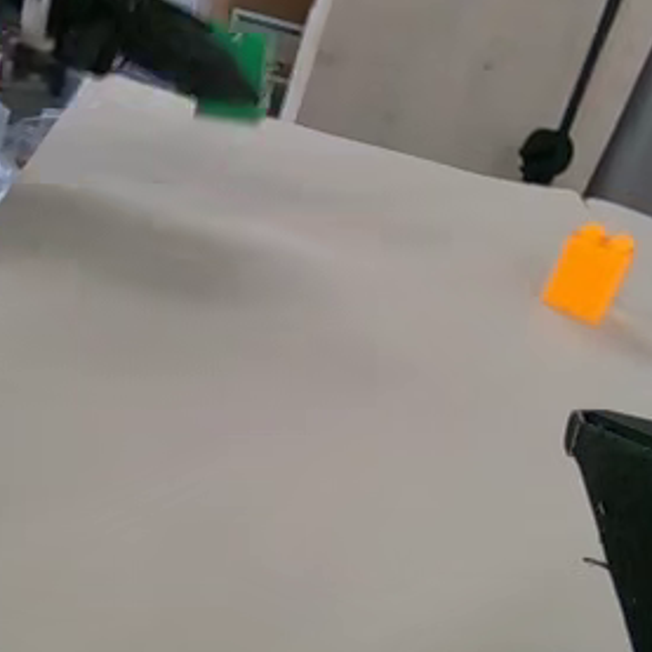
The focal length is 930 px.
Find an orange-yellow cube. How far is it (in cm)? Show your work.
Position in the image: (591, 271)
Edges: (572, 314), (607, 234)
Size in the image = sqrt((607 - 572)^2 + (314 - 234)^2) = 87 px
Real size ≈ 4.6 cm
Depth = focal length * real size / size in the image = 930 * 4.6 / 87 = 49.2 cm
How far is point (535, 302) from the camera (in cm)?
49.3
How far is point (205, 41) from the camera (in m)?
0.411
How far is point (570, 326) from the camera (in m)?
0.473
